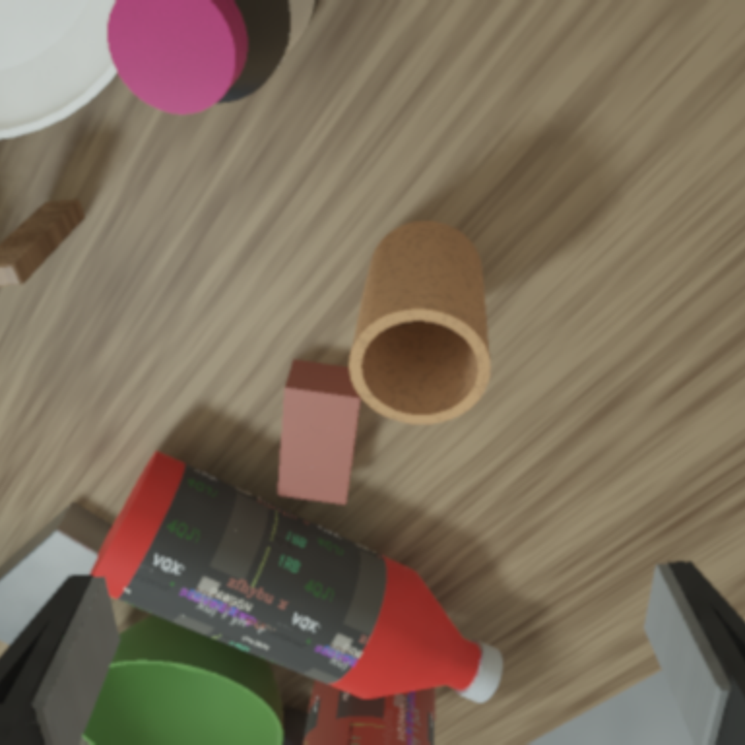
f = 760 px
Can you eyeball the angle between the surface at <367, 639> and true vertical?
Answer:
~50°.
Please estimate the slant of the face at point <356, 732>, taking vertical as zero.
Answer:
~0°.
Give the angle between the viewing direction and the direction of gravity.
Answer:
~36°.
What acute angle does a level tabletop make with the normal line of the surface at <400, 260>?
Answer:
~1°.
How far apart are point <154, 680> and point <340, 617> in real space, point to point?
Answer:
~8 inches.
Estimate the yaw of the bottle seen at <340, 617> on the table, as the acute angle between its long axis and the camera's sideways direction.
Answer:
~31°.
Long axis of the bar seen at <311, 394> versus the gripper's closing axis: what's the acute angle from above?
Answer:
~82°.
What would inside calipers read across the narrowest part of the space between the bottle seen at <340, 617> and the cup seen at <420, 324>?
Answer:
~5 inches.
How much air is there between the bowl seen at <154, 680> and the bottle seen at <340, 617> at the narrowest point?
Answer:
~1 inch.
